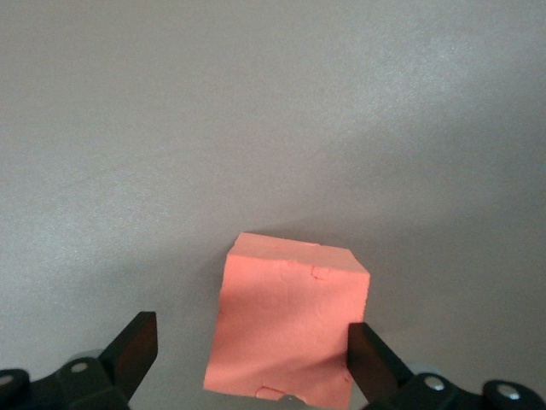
Should the hand be moved left or right to match up with the orange block seen at (289,325)?
Right.
